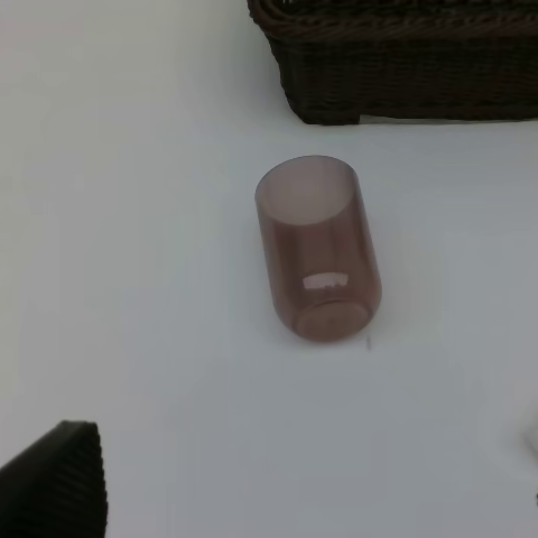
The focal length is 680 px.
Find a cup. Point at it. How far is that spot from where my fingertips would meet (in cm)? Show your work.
Where the fingertips would meet: at (323, 439), depth ≈ 12.4 cm
Cup: at (318, 253), depth ≈ 39.7 cm
Ahead = object depth - fingertip depth = 39.7 - 12.4 = 27.3 cm
Right of the fingertips ≈ 0.5 cm
Down from the fingertips ≈ -4.2 cm
Total distance = sqrt(ahead^2 + right^2 + down^2) = sqrt(27.3^2 + 0.5^2 + (-4.2)^2) = 27.6 cm
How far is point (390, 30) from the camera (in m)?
0.45
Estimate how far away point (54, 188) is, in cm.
49.5
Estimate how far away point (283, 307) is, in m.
0.40
